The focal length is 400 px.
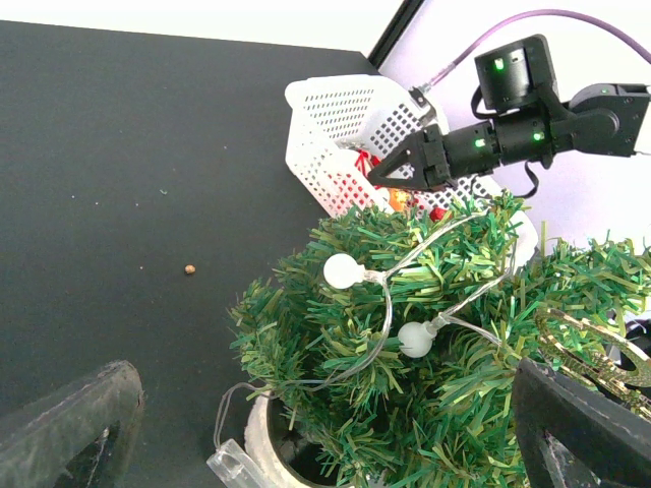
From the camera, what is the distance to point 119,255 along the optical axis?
365 mm

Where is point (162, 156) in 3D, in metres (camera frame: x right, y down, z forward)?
(-0.189, -0.104, 0.457)

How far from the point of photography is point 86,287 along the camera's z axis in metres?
0.34

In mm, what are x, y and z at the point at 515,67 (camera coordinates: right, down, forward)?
(188, -178, 394)

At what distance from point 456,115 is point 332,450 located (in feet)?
2.86

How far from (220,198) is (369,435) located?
1.159 ft

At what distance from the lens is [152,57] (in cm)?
54.8

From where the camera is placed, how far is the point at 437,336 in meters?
0.18

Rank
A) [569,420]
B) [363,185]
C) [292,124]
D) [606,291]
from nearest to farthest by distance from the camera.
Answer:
[569,420] < [606,291] < [363,185] < [292,124]

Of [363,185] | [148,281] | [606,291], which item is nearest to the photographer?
[606,291]

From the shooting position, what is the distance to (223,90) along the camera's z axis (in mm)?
582

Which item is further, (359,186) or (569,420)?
(359,186)

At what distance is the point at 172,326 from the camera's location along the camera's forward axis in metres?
0.35

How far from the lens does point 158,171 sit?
442mm

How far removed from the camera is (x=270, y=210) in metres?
0.49

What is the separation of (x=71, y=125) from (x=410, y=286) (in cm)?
42.0

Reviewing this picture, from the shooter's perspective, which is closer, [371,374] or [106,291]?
[371,374]

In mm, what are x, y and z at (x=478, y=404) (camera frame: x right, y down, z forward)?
(54, 56, 140)

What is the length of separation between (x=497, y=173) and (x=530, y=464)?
877 millimetres

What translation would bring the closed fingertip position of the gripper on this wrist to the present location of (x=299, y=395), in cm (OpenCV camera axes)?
(-1.4, 3.9, 9.7)

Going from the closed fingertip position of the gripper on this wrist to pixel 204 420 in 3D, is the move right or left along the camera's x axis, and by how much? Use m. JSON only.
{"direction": "left", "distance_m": 0.100}

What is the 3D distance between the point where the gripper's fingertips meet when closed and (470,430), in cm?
7.6

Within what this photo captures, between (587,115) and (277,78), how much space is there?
0.48 meters

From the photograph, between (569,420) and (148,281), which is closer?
(569,420)

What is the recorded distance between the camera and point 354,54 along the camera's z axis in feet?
2.95

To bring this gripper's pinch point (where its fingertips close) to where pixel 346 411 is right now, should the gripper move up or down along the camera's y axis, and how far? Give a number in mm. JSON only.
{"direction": "down", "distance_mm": 43}

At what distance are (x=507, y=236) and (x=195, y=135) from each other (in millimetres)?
431
